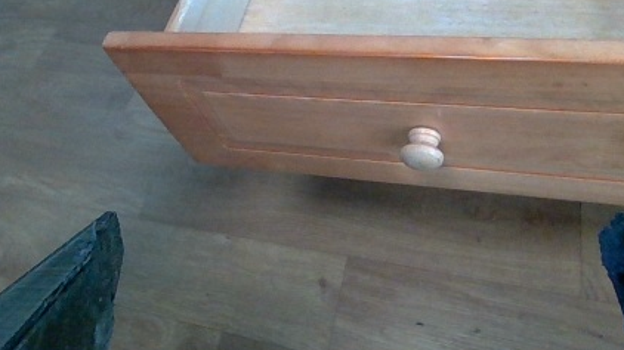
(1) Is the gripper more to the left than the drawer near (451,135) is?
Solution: yep
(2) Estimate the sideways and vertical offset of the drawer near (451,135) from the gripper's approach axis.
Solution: right by 0.075 m / down by 0.116 m
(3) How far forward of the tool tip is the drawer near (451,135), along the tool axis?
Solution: 0.202 m
